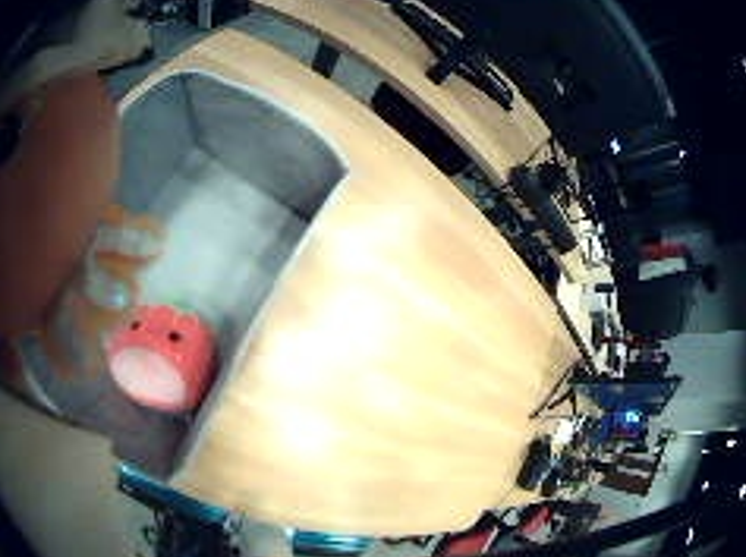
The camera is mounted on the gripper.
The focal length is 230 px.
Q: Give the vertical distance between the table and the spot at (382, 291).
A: Approx. 0.000 m
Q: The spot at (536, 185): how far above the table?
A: Approx. 0.121 m
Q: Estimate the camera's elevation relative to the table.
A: Approx. 0.338 m
